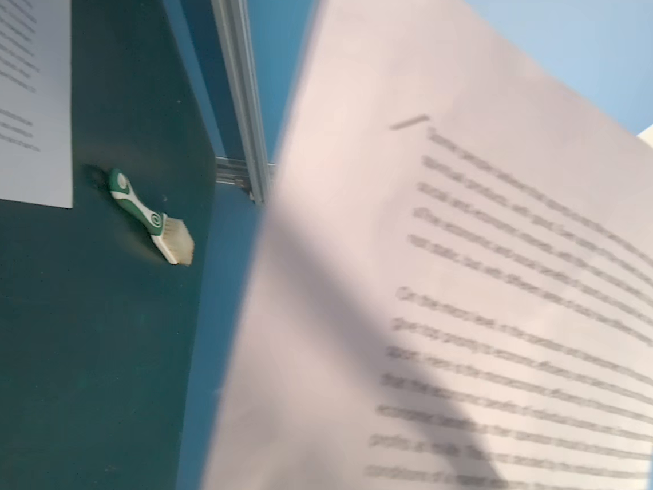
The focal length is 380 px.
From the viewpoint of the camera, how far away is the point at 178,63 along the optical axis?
1.675ft

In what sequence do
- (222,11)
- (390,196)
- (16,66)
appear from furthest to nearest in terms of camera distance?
(222,11) > (16,66) > (390,196)

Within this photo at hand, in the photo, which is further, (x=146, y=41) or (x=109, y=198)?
(x=146, y=41)

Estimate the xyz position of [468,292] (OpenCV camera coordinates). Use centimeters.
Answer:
(3.9, 1.2, 10.1)

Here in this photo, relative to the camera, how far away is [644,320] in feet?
0.419

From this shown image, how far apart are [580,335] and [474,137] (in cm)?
7.0

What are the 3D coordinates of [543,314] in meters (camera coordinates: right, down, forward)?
(0.066, 0.020, 0.110)

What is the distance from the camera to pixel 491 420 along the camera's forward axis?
0.103m

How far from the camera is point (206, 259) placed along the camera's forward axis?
68.6 centimetres

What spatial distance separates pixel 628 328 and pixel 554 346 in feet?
0.122

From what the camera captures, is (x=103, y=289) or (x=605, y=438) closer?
(x=605, y=438)

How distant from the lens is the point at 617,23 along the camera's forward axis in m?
0.441

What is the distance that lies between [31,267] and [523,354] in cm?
29.0

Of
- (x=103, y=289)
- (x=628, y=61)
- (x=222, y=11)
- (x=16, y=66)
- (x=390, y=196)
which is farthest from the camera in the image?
(x=628, y=61)

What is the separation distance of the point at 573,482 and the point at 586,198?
0.283 feet

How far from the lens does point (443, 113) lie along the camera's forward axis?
99 mm

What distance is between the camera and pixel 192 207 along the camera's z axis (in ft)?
1.922

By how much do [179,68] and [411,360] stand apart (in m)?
0.515

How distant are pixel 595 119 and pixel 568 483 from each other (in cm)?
10.8

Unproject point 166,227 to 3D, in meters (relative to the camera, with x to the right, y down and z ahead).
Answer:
(-0.171, -0.014, 0.435)

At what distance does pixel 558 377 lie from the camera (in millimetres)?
111

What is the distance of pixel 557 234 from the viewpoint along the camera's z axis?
0.113 metres

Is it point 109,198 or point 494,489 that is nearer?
point 494,489
